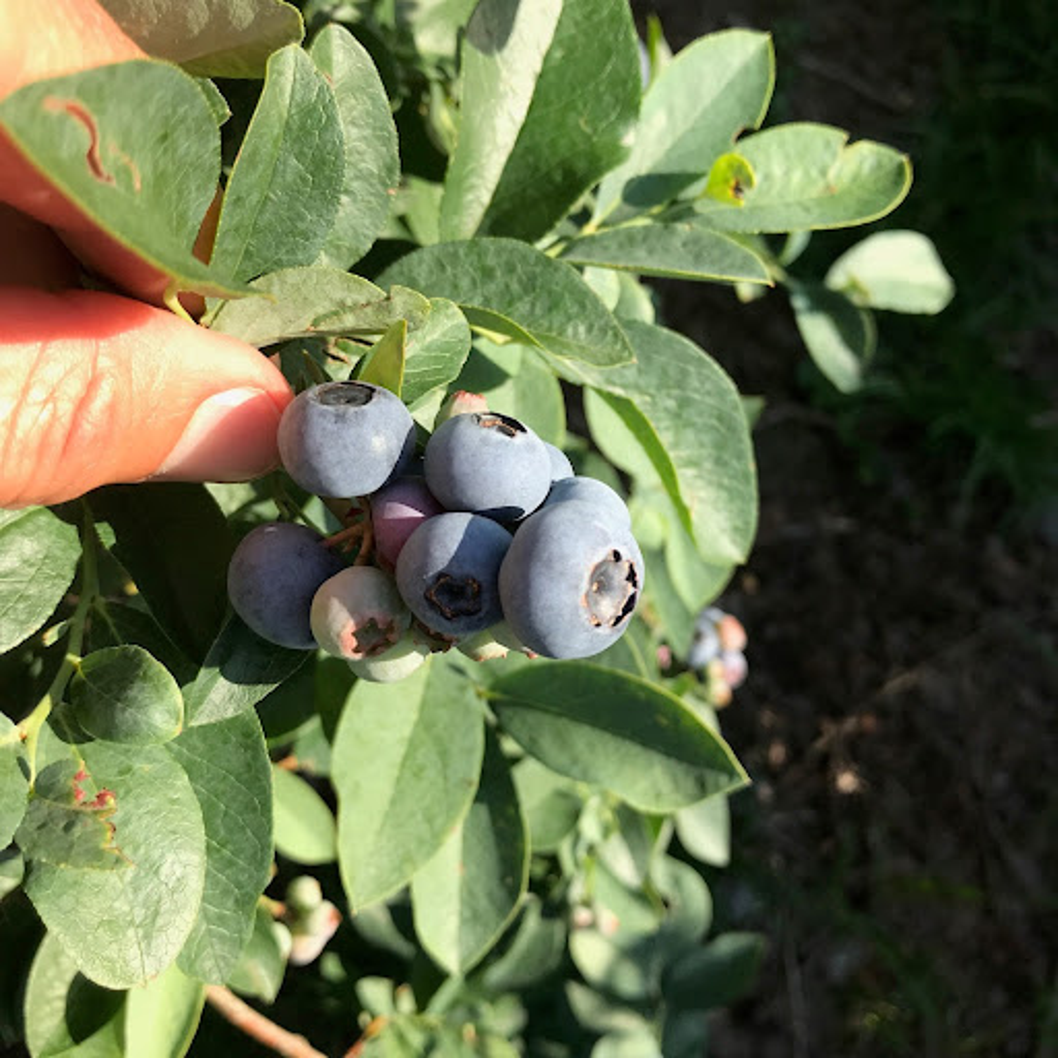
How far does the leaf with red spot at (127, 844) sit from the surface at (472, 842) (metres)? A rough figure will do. 0.09
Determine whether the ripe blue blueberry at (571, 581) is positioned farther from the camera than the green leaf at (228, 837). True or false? False.
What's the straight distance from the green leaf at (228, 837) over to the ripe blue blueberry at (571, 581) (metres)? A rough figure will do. 0.07
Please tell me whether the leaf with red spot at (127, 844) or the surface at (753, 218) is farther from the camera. surface at (753, 218)
